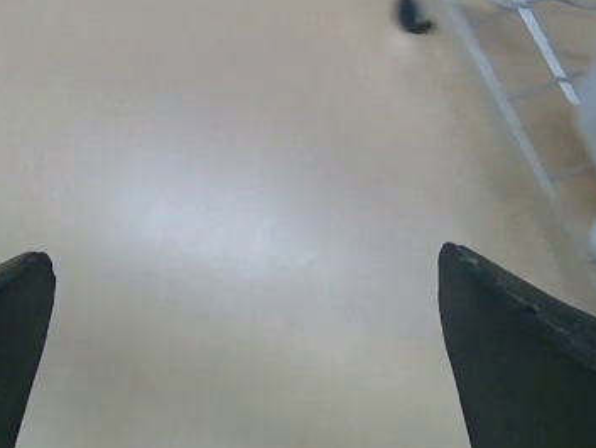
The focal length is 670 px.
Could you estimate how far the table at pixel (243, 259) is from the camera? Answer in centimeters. 33.7 centimeters
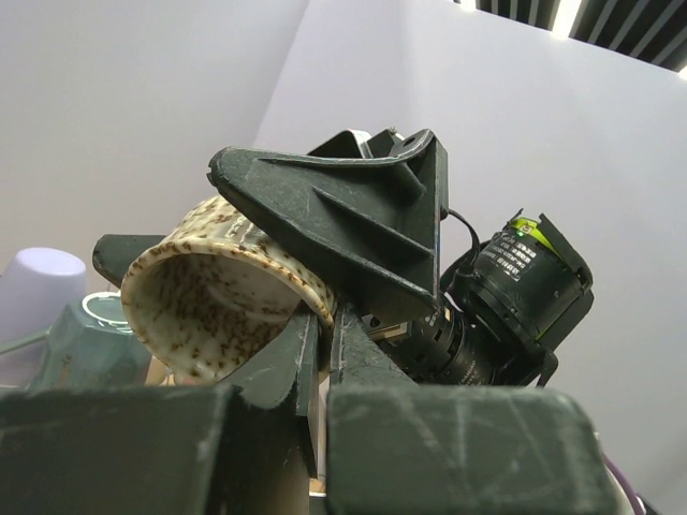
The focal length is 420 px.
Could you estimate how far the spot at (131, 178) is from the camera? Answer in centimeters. 66.5 centimeters
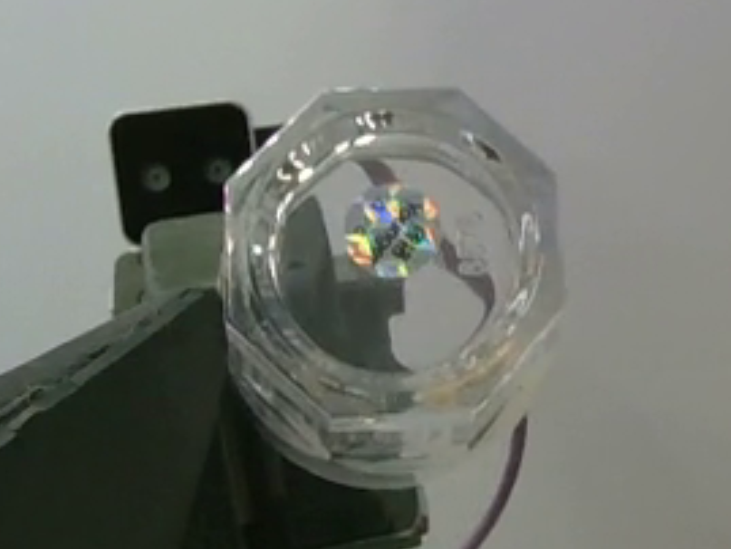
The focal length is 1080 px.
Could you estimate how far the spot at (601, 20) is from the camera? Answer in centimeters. 65.8 centimeters
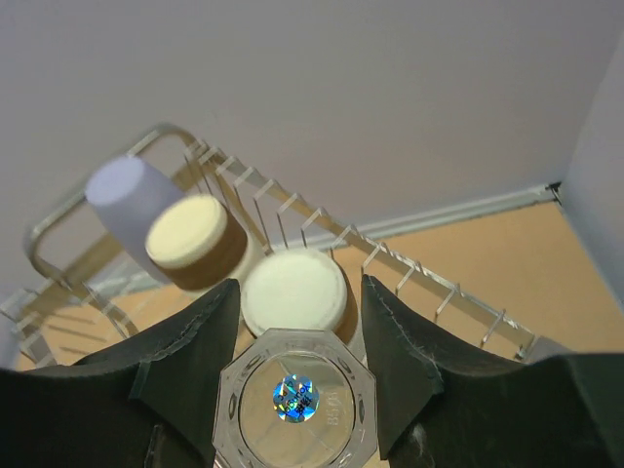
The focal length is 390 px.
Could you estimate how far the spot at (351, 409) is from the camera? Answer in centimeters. 12.9 centimeters
